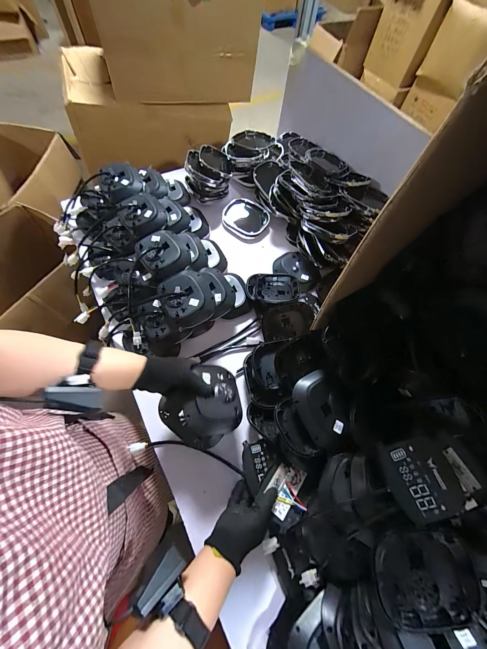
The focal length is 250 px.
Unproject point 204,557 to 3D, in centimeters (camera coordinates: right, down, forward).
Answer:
(-5.8, 34.4, 37.4)

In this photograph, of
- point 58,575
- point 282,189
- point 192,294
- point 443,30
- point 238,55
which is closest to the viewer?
point 58,575

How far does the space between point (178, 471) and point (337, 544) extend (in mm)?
322

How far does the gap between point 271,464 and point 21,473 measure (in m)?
0.41

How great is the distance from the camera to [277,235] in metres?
0.82

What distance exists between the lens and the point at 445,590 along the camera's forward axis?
356 mm

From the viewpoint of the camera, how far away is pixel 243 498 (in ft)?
1.62

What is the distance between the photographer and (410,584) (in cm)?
35.7

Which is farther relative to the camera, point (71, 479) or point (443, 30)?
point (443, 30)

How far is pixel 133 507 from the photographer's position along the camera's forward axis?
42.1cm

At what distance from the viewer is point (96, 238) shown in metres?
0.71

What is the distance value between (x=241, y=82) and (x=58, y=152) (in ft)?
3.41

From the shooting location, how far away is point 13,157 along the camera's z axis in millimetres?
1428

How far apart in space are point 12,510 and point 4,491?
0.68 inches

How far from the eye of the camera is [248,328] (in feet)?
2.23

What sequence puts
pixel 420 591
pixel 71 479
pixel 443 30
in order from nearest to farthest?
pixel 71 479 < pixel 420 591 < pixel 443 30

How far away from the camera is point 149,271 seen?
0.63 metres

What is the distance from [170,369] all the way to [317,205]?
1.895ft

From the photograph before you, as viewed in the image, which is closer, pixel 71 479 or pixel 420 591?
pixel 71 479

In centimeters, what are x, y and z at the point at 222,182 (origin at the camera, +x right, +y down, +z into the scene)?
(-6.4, -43.7, 77.7)

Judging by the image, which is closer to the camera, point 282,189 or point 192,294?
point 192,294

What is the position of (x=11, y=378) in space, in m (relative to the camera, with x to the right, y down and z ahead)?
(-0.302, 0.070, 0.328)

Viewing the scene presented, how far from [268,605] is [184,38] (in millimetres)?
1567
